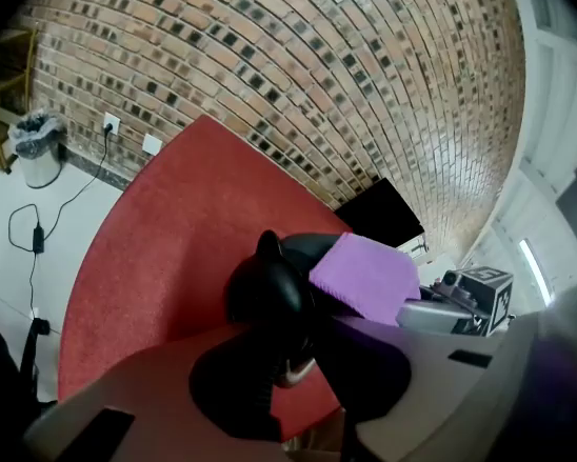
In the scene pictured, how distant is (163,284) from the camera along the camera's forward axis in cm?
13.0

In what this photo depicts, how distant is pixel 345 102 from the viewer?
51.5 centimetres

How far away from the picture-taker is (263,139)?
24.77 inches

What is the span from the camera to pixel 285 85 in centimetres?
46.1

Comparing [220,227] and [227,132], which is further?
[227,132]

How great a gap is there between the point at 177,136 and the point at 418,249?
1099 mm

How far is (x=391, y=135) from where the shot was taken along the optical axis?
0.626 metres

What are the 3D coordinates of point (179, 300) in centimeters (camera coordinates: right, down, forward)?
(-10.9, 6.9, 13.5)

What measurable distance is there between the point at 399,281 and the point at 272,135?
697 mm

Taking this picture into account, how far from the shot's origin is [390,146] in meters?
0.676

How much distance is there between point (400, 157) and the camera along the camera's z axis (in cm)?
72.6

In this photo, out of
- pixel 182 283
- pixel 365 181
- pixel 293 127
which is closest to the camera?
pixel 182 283

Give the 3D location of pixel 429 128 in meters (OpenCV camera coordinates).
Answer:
(0.739, -0.545, 0.573)

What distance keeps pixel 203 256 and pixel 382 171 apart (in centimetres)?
97.7

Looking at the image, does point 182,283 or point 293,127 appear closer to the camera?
point 182,283

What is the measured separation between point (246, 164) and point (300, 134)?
404 mm

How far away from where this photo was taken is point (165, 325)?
11.3 cm

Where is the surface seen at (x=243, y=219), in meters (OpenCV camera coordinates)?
(-0.075, -0.019, 0.262)

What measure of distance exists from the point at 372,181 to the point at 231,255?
0.938 metres

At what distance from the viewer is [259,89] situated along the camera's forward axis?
1.527ft

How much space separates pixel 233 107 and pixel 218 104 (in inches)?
2.33

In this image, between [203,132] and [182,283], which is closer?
[182,283]

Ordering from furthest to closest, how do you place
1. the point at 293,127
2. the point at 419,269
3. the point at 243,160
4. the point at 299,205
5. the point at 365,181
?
the point at 419,269
the point at 365,181
the point at 293,127
the point at 299,205
the point at 243,160
